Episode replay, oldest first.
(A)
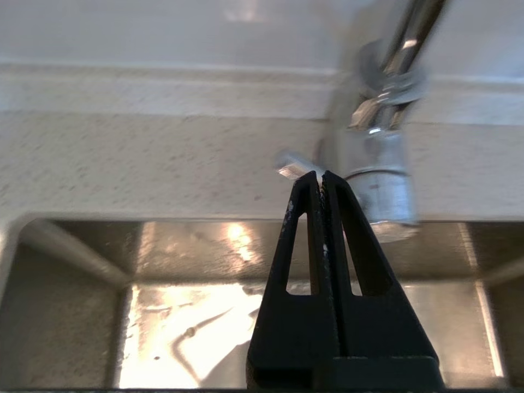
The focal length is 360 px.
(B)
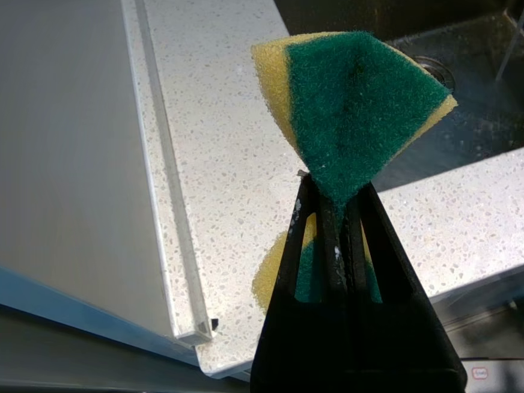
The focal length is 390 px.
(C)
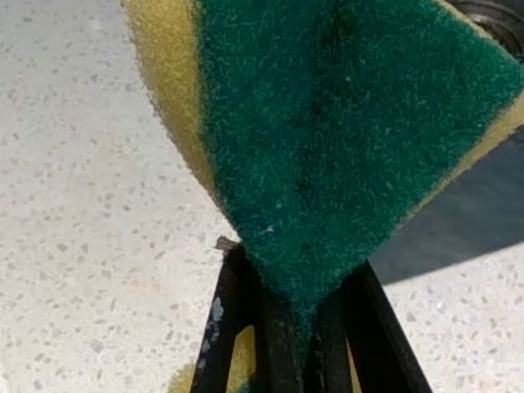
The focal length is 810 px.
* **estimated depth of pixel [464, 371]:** 32.4 centimetres.
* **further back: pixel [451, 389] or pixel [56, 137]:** Pixel [56, 137].
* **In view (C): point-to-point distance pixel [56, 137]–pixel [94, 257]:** 7.1 centimetres.
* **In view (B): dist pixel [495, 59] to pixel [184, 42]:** 52.4 centimetres.
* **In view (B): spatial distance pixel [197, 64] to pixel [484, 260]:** 35.1 centimetres.
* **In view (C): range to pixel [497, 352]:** 32.8 centimetres.
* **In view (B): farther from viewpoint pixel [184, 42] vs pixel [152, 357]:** Pixel [184, 42].
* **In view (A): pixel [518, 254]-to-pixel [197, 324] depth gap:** 9.3 centimetres.
